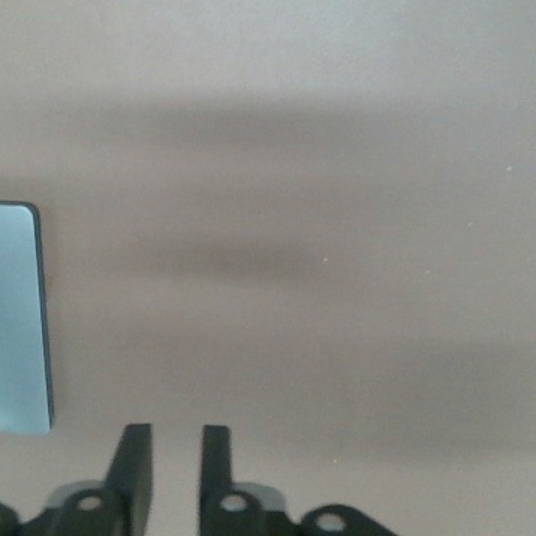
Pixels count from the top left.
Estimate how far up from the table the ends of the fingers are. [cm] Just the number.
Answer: 29.6
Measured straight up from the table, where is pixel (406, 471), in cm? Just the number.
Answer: 0.0
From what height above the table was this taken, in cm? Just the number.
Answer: 43.0
